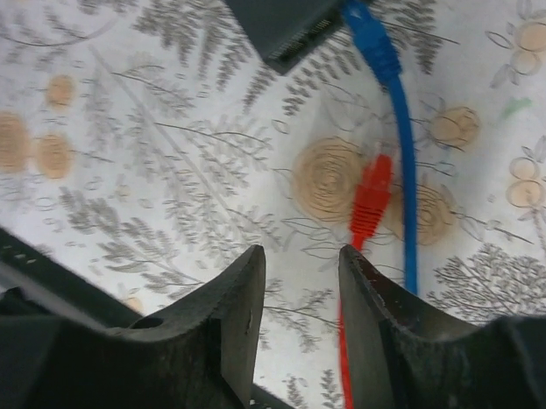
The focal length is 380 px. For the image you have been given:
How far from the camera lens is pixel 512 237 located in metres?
0.146

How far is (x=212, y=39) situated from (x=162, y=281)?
5.15 inches

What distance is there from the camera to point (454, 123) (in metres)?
0.151

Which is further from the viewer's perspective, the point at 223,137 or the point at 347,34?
the point at 223,137

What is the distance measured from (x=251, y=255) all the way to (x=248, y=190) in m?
0.065

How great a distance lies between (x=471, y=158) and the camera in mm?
150

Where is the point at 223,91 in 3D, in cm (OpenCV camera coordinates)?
(-2.5, -5.6, 19.2)

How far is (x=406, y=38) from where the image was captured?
0.512ft

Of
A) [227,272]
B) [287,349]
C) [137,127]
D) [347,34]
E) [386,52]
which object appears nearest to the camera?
[227,272]

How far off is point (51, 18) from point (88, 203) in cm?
11.0

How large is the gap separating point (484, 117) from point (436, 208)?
0.041m

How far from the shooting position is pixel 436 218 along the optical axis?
15.7 cm

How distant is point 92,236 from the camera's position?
0.763ft

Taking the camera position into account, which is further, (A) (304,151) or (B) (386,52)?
(A) (304,151)

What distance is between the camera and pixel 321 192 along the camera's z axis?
0.176 metres

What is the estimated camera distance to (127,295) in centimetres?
22.6

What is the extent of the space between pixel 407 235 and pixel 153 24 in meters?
0.168

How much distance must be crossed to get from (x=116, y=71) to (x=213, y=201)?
0.093 metres

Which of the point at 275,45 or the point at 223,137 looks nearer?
the point at 275,45

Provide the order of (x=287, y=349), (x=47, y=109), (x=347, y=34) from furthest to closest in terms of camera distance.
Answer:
(x=47, y=109) → (x=287, y=349) → (x=347, y=34)

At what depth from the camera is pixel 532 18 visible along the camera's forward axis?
13.7 centimetres

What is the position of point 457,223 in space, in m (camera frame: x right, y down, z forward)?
(0.078, 0.008, 0.154)

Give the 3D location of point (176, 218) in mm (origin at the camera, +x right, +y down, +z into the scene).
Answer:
(-51, 8, 208)
